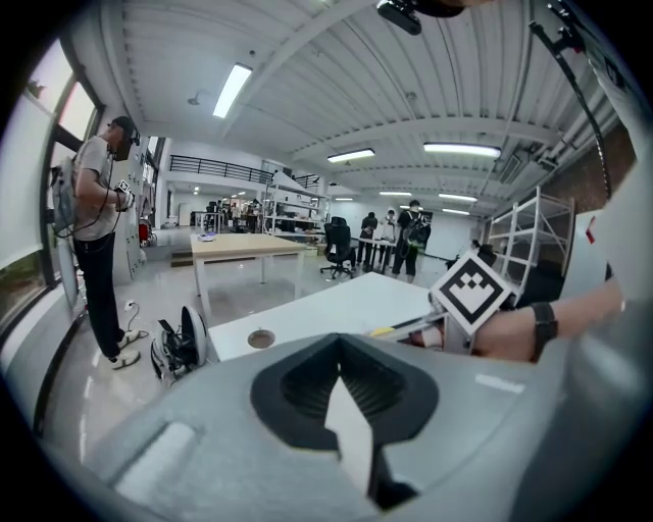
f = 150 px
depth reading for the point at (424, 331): 0.5 feet.
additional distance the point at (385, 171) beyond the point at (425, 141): 5.3 feet.
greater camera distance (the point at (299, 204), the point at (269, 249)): The point at (299, 204).
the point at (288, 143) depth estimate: 9.3 feet.
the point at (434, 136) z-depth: 6.0 feet.
